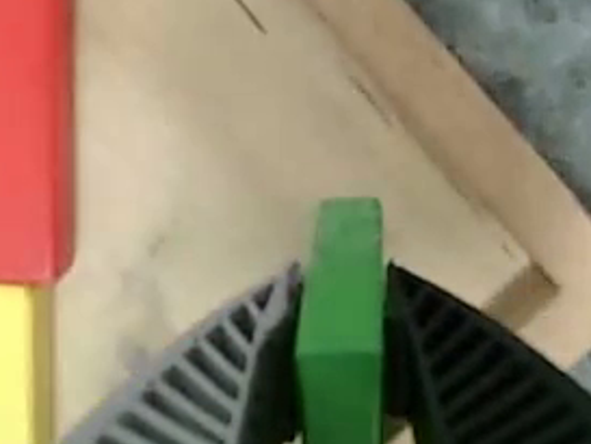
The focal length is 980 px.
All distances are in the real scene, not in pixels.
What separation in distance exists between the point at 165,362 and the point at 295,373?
0.045 ft

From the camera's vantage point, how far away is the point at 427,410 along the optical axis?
0.335 ft

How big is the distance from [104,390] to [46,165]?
35 mm

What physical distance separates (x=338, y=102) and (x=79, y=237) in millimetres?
41

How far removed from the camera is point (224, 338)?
11.3cm

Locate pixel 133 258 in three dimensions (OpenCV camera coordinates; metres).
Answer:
(-0.023, 0.005, 0.146)

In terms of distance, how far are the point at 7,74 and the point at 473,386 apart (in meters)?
0.073

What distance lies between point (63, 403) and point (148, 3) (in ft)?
0.195

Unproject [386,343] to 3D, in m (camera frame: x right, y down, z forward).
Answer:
(0.011, 0.015, 0.119)

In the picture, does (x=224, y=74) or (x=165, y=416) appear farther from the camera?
(x=224, y=74)

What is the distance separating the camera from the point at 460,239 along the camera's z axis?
0.142 metres

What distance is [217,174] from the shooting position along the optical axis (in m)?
0.142

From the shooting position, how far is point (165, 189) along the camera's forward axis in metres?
0.143

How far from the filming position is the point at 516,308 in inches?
5.51

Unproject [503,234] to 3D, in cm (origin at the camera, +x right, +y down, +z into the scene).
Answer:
(3.0, 0.2, 14.0)

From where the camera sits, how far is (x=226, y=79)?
0.139 meters

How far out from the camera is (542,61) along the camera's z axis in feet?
0.448

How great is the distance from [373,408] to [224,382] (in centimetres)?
1.7

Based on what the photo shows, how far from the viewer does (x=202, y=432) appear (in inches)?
3.92
